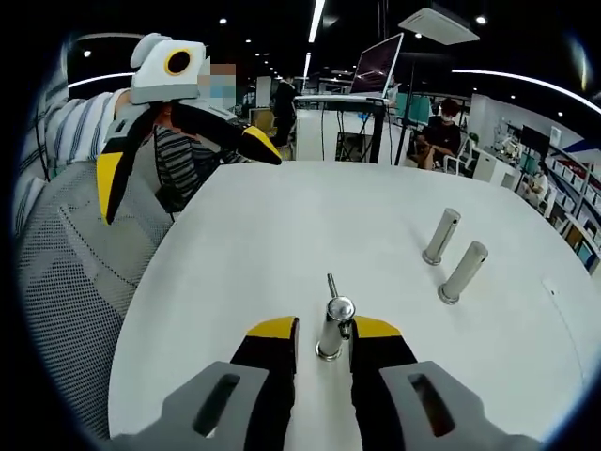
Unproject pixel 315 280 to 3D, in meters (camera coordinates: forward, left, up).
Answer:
(0.175, -0.002, -0.045)

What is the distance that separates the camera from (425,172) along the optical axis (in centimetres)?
48.5

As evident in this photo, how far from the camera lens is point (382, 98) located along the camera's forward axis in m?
0.428

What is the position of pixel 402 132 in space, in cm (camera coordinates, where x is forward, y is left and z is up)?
(151.0, -80.8, 87.1)

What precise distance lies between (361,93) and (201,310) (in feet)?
2.415

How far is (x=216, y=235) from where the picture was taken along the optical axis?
0.219m

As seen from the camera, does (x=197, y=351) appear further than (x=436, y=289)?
No

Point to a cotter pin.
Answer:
(329, 283)

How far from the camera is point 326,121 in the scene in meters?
1.667

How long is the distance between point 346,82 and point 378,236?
16.840ft

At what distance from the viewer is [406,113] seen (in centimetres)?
132.3

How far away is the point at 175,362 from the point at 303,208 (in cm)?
24.0

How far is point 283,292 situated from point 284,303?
0.035ft

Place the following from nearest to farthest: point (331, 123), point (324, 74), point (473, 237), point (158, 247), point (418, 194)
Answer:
point (158, 247) → point (473, 237) → point (418, 194) → point (331, 123) → point (324, 74)

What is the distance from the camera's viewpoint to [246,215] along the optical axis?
25.6 cm

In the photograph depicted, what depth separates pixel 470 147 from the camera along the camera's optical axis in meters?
2.262

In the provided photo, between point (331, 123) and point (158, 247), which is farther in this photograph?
point (331, 123)

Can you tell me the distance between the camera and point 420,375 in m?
0.044
